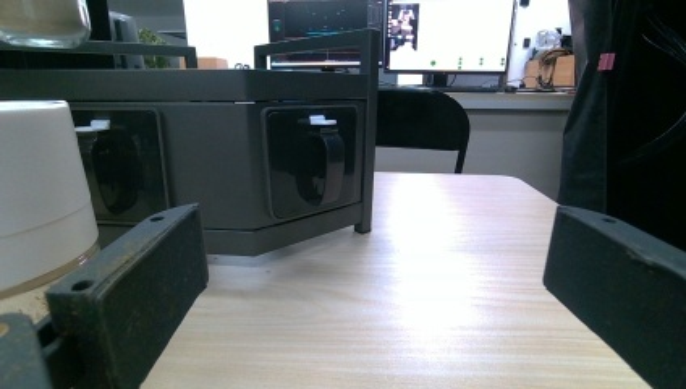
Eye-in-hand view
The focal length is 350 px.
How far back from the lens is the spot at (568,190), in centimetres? About 126.2 cm.
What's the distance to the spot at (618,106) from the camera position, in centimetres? About 116.4 cm from the camera.
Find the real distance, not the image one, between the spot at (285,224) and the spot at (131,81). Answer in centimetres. Around 11.1 cm, point to point.
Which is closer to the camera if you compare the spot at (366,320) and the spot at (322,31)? Should be the spot at (366,320).
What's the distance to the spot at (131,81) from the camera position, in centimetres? Looks like 18.1 cm.
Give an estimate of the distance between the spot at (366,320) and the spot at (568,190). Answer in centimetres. I get 136.6 cm.
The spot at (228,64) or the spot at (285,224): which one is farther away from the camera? That's the spot at (228,64).
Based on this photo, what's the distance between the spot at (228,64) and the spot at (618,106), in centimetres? I get 389.6 cm.
